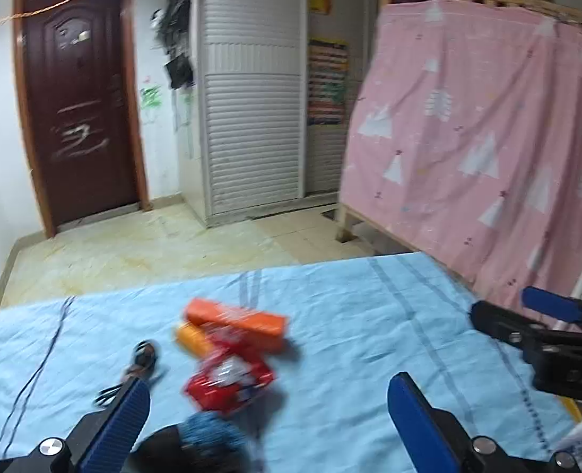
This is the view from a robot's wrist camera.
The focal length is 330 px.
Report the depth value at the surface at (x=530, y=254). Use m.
Around 1.047 m.

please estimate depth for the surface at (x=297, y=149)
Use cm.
Around 230.0 cm.

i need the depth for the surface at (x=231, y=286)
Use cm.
About 34.4 cm.

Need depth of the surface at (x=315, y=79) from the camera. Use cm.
Looks like 217.9 cm.

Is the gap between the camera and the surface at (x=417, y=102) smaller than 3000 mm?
Yes.

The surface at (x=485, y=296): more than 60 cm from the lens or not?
Yes.

